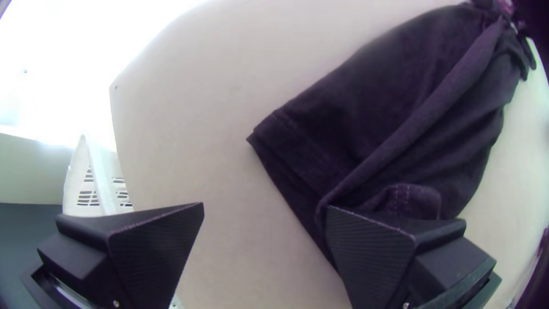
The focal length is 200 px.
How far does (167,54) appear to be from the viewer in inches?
8.79

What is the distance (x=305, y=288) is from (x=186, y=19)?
1.197ft

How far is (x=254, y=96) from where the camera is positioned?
17.8 centimetres

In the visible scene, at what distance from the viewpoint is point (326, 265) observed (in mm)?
143

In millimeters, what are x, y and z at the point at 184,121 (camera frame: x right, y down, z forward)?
(-81, -39, 198)

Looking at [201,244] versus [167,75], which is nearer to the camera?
[201,244]

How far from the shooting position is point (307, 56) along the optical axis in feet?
0.552

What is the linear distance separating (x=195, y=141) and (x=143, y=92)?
0.125 m

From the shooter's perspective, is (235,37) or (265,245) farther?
(235,37)

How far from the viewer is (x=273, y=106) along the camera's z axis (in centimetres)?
17.2

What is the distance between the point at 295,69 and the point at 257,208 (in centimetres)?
13.1

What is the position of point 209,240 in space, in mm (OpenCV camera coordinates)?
(-49, 80, 175)

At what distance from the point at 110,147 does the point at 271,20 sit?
0.286m

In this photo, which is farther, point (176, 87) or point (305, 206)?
point (176, 87)

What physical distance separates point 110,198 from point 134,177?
0.149 feet

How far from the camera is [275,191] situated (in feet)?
0.534

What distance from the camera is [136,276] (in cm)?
4.8

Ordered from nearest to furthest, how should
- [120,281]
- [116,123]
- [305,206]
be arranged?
1. [120,281]
2. [305,206]
3. [116,123]

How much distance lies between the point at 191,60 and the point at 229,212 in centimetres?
18.0

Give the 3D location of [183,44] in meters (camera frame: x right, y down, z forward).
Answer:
(-0.103, -0.152, 0.217)

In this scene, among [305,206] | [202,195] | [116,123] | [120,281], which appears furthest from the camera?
[116,123]

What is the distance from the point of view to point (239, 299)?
15.9 centimetres

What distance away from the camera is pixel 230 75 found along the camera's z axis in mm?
189
